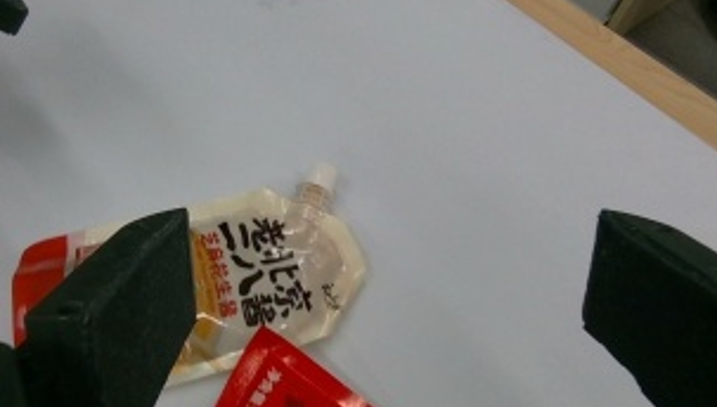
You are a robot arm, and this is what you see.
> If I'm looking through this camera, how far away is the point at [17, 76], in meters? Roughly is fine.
0.32 meters or so.
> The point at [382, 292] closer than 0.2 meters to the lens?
no
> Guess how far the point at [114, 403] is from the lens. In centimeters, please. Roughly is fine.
Approximately 7 centimeters.
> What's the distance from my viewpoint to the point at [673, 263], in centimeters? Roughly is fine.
8 centimeters, roughly.
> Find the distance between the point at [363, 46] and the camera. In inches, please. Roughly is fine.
Estimated at 15 inches.
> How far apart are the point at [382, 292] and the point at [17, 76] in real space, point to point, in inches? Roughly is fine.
I'd say 10 inches.
